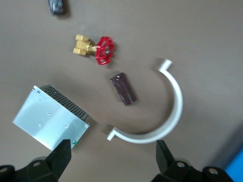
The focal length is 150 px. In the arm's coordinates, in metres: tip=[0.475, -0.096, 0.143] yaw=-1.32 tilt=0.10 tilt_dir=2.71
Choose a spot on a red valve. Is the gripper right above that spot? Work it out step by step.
Red valve: at (98, 47)
Spot straight below the gripper: (122, 109)
Gap right in the picture ≈ -0.034 m
Gap up in the picture ≈ 0.123 m
Picture right, in the arm's axes = (cos(yaw), sin(yaw)) = (cos(-1.32), sin(-1.32)) = (0.248, -0.969)
Picture up, in the arm's axes = (-sin(yaw), cos(yaw)) = (0.969, 0.248)
Move = gap right × picture right + gap up × picture up = -0.034 × (0.248, -0.969) + 0.123 × (0.969, 0.248) = (0.111, 0.063) m
Goal = tip + move = (0.475, -0.096) + (0.111, 0.063) = (0.586, -0.033) m
Length of the move = √(0.111² + 0.063²) = 0.128 m
Lined up (within 0.02 m)? 0.128 ≥ 0.02, so no
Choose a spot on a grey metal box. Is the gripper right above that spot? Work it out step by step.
Grey metal box: at (49, 116)
Spot straight below the gripper: (122, 109)
Gap right in the picture ≈ -0.142 m
Gap up in the picture ≈ -0.003 m
Picture right, in the arm's axes = (cos(yaw), sin(yaw)) = (cos(-1.32), sin(-1.32)) = (0.248, -0.969)
Picture up, in the arm's axes = (-sin(yaw), cos(yaw)) = (0.969, 0.248)
Move = gap right × picture right + gap up × picture up = -0.142 × (0.248, -0.969) + (-0.003) × (0.969, 0.248) = (-0.038, 0.137) m
Goal = tip + move = (0.475, -0.096) + (-0.038, 0.137) = (0.437, 0.041) m
Length of the move = √((-0.038)² + 0.137²) = 0.142 m
Lined up (within 0.02 m)? 0.142 ≥ 0.02, so no
